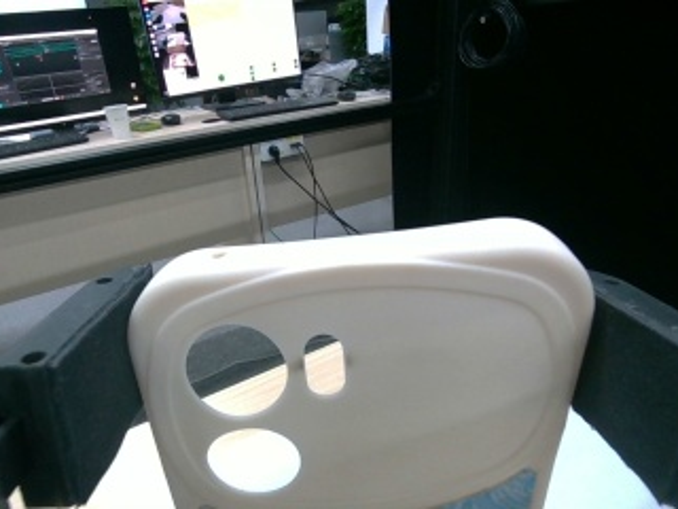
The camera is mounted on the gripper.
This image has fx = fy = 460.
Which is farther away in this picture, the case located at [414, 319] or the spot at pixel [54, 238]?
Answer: The spot at pixel [54, 238]
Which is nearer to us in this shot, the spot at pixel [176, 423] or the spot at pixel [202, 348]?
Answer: The spot at pixel [176, 423]
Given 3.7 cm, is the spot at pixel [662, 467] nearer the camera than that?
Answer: No
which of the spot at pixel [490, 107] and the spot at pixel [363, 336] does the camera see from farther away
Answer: The spot at pixel [490, 107]
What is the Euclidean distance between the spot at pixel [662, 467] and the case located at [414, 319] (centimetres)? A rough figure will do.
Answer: 4 cm
